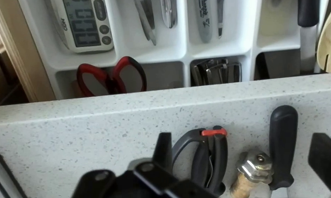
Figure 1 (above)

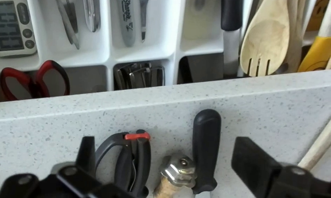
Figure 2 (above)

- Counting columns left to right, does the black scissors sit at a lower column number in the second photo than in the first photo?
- Yes
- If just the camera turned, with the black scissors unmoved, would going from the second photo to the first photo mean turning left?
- Yes
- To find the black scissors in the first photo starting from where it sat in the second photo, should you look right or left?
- Right
